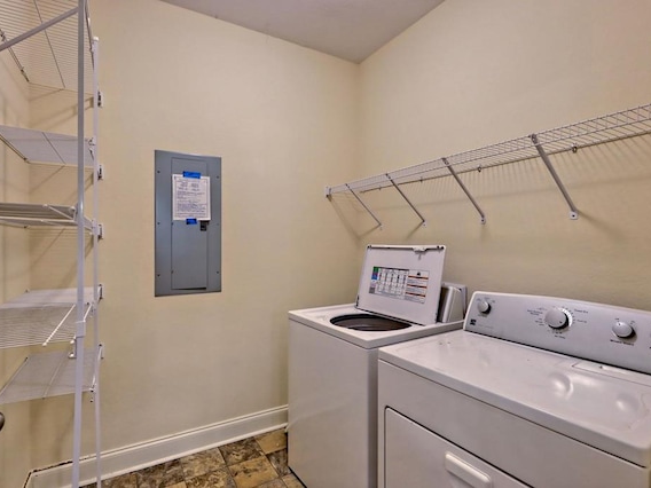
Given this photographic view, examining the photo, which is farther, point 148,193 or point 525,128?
point 148,193

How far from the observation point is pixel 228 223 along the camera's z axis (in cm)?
210

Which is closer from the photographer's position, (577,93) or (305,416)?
(577,93)

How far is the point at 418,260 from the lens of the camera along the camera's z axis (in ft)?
5.88

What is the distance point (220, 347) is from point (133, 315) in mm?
544

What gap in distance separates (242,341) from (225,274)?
46 cm

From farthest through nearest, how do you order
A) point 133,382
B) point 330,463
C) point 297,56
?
1. point 297,56
2. point 133,382
3. point 330,463

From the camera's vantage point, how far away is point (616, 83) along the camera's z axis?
1.28 m

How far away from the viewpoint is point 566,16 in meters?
1.41

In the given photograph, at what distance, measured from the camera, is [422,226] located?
6.78 ft

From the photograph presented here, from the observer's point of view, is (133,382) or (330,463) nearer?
(330,463)

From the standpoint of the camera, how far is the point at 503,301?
4.59 feet

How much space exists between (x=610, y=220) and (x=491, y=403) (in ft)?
3.05

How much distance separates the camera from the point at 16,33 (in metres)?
1.37

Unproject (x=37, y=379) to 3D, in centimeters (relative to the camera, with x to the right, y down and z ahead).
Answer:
(-121, 57, 136)

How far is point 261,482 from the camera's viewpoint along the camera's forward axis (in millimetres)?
1755

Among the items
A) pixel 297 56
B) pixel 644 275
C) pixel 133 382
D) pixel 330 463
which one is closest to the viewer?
pixel 644 275

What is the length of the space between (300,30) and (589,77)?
5.42 feet

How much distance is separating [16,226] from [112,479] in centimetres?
140

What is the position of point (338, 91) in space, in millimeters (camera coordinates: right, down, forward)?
(98, -1173, 2545)

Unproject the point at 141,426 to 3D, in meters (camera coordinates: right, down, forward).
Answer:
(-1.04, 1.04, 1.85)

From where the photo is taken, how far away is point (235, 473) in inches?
71.2

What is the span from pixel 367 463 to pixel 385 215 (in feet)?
4.97
